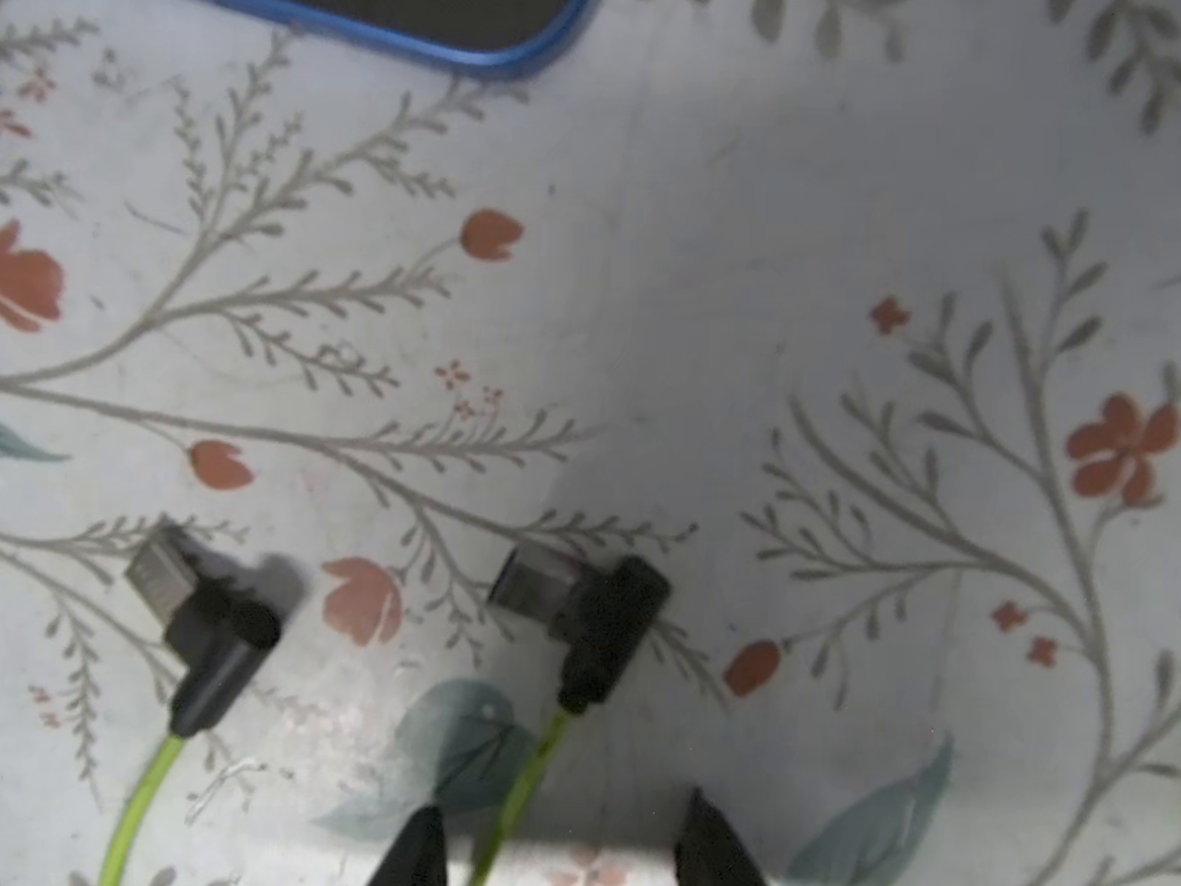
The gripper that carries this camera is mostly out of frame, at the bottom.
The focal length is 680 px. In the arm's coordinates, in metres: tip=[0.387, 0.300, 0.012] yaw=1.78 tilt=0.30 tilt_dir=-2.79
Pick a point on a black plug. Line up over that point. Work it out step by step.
Black plug: pixel (595, 607)
Spot straight below the gripper: (579, 842)
Error right in the picture ≈ 0.002 m
Error up in the picture ≈ 0.035 m
Picture right, in the arm's axes = (cos(yaw), sin(yaw)) = (cos(1.78), sin(1.78)) = (-0.208, 0.978)
Picture up, in the arm's axes = (-sin(yaw), cos(yaw)) = (-0.978, -0.208)
Move = error right * picture right + error up * picture up = 0.002 * (-0.208, 0.978) + 0.035 * (-0.978, -0.208) = (-0.035, -0.005) m
Goal = tip + move = (0.387, 0.300) + (-0.035, -0.005) = (0.352, 0.295) m
Distance to move = sqrt((-0.035)^2 + (-0.005)^2) = 0.035 m
Lined up before moving (within 0.02 m)? 0.035 >= 0.02, so no
